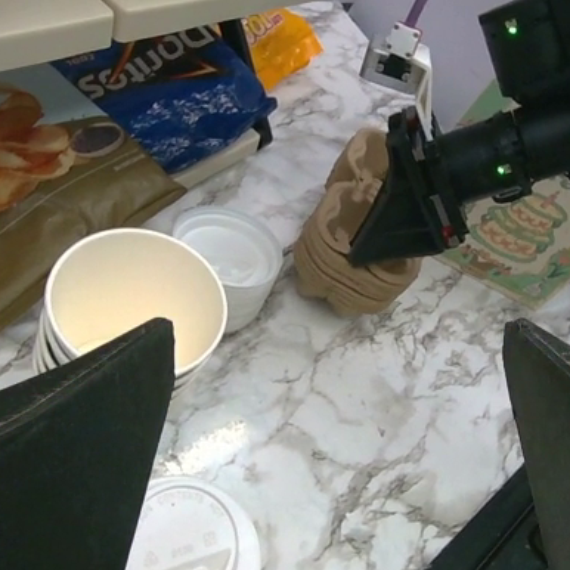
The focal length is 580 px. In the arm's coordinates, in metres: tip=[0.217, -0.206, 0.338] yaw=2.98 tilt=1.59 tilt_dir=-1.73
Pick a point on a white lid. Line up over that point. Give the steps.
White lid: pixel (197, 548)
Going straight down, the gripper lands at: (159, 538)
Gap right in the image ~ 0.020 m
Gap up in the image ~ -0.002 m
Image right, in the arm's axes = (cos(yaw), sin(yaw)) = (cos(2.98), sin(2.98)) = (-0.987, 0.161)
Image up, in the arm's axes = (-sin(yaw), cos(yaw)) = (-0.161, -0.987)
Move = gap right * image right + gap up * image up = 0.020 * (-0.987, 0.161) + (-0.002) * (-0.161, -0.987) = (-0.019, 0.005) m
Goal = tip + move = (0.217, -0.206) + (-0.019, 0.005) = (0.198, -0.201) m
Distance to move = sqrt((-0.019)**2 + 0.005**2) = 0.01965 m
Lined up to begin with (within 0.02 m)? 0.01965 < 0.02, so yes
